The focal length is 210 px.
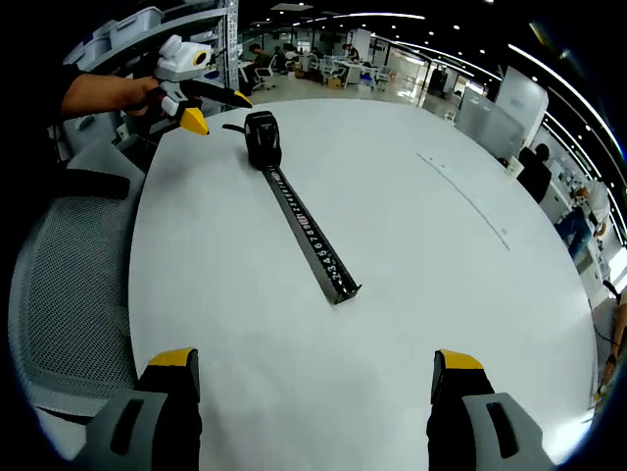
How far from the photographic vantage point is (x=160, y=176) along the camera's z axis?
299 millimetres

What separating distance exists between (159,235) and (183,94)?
195mm

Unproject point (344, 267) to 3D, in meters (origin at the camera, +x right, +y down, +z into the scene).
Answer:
(0.027, 0.017, 0.201)

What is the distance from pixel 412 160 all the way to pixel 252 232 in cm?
35.4

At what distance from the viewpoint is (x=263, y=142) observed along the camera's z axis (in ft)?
0.911

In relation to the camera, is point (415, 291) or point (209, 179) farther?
point (209, 179)

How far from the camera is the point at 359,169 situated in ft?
1.071

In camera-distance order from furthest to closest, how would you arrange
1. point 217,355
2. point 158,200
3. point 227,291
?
point 158,200, point 227,291, point 217,355

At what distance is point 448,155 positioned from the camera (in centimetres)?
43.0

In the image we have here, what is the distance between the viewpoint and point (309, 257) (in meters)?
0.217

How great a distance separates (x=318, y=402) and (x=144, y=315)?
20.1cm

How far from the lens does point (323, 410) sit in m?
0.139

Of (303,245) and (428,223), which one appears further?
(428,223)

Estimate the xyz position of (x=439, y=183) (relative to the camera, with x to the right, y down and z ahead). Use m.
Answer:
(0.238, -0.128, 0.337)

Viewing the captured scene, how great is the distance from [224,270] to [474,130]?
1.319 meters

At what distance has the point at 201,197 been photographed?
10.40 inches

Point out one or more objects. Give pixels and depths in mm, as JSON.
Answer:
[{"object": "blade", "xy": [311, 238], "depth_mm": 219}]

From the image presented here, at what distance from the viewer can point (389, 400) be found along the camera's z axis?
0.476 feet
